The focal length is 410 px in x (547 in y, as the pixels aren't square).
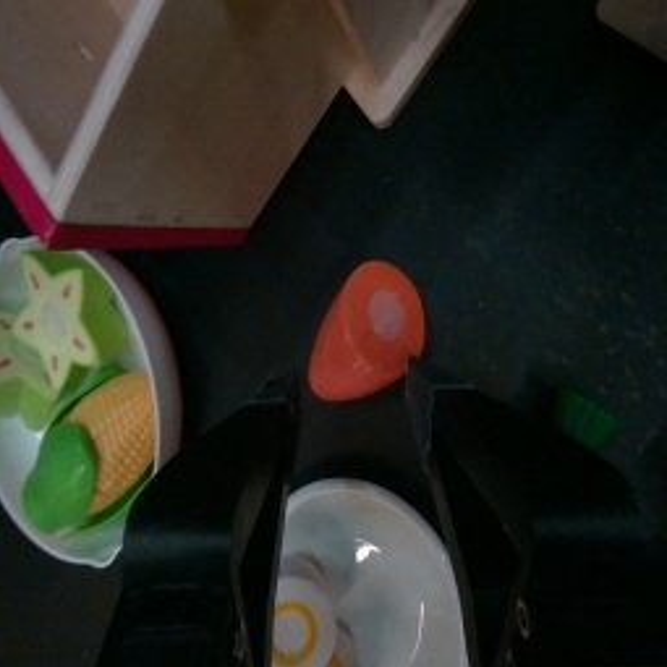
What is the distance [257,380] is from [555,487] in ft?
0.481

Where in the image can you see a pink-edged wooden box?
[155,108]

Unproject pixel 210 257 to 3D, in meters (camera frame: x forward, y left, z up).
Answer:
(0.201, 0.060, 0.028)

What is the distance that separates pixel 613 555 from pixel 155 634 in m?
0.079

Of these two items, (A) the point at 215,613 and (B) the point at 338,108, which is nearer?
(A) the point at 215,613

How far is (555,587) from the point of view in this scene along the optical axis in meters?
0.069

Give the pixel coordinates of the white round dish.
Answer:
(351,563)

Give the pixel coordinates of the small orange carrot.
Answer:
(362,333)

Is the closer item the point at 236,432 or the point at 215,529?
the point at 215,529

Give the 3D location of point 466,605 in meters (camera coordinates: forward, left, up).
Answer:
(0.103, -0.034, -0.051)

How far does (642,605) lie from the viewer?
6.7cm

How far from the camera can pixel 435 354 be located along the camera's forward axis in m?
0.171

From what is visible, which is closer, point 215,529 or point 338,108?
point 215,529

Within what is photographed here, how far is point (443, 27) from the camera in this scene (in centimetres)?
14.6

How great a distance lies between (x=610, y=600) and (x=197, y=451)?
81mm

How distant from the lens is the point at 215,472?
0.084 meters

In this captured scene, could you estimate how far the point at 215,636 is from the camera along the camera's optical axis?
0.219 ft

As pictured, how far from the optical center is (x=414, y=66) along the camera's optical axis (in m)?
0.150

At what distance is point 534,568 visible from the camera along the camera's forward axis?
0.071m

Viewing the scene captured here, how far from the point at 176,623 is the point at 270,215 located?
5.64 inches
